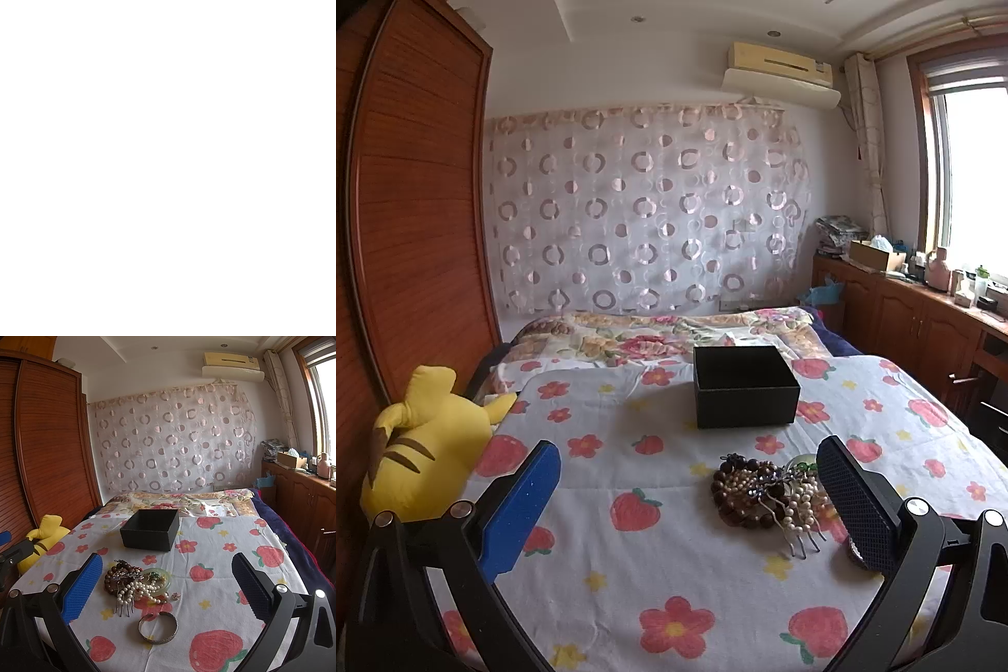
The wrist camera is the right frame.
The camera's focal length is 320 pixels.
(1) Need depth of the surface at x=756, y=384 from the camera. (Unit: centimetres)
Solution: about 46.1 cm
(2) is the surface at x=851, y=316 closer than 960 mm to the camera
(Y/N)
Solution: N
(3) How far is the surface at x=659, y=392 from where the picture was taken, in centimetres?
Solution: about 47.2 cm
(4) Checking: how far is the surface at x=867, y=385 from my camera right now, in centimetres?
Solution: about 45.1 cm
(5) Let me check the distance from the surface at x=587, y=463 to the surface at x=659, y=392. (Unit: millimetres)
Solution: about 172 mm
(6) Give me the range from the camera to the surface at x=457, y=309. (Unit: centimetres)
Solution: about 94.7 cm
